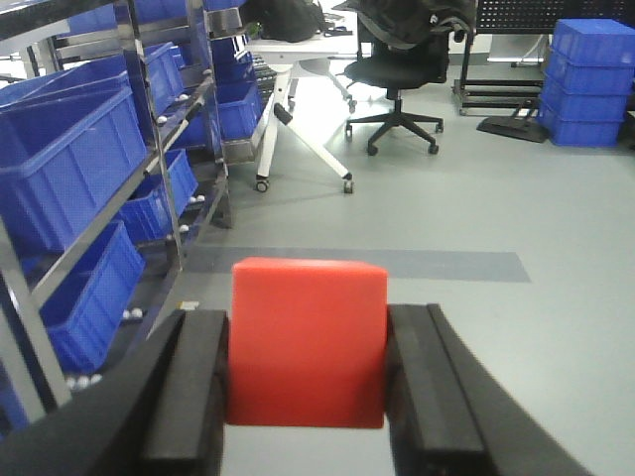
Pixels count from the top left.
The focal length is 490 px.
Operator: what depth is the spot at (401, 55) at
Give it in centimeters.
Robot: 295
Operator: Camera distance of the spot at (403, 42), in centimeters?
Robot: 267
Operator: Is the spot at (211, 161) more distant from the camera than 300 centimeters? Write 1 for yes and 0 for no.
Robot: 0
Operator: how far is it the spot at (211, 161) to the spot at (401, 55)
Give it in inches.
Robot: 59
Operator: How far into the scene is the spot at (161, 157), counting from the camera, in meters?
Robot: 1.29
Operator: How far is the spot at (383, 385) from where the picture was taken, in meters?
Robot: 0.10
